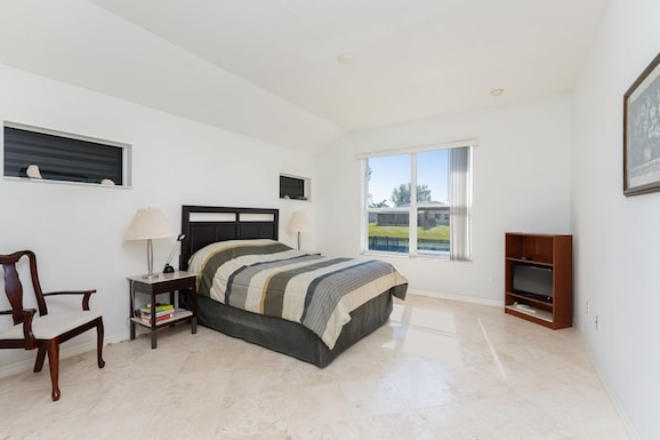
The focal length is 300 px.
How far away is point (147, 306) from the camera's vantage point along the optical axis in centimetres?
307

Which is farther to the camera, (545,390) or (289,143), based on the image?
(289,143)

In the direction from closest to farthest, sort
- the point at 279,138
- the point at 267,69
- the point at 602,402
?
the point at 602,402
the point at 267,69
the point at 279,138

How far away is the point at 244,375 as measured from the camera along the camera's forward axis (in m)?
2.27

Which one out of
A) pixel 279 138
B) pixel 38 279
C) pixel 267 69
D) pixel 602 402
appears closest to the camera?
pixel 602 402

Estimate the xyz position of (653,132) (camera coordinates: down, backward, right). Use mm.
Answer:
(-414, -1383, 1524)

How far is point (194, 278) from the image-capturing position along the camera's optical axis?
10.1ft

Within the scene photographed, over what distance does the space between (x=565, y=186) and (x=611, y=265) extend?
2.02 meters

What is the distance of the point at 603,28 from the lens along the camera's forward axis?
2.22 m

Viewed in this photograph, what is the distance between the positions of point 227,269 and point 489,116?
12.7 ft

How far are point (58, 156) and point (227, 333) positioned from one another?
222 centimetres

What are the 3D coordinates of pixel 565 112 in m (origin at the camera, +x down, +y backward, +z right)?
(-1.30, -3.57, 2.85)

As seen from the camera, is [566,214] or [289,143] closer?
[566,214]

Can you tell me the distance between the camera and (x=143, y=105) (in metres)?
3.13

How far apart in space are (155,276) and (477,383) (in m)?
3.01

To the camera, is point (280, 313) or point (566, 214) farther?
point (566, 214)

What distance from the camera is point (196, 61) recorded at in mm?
2870

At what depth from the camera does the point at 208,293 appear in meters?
3.14

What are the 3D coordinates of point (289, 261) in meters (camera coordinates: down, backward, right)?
(0.47, -3.46, -0.47)

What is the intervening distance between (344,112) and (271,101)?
1061 mm

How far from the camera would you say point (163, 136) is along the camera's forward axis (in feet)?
10.9

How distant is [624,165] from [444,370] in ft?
5.91

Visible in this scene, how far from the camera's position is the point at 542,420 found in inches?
67.6
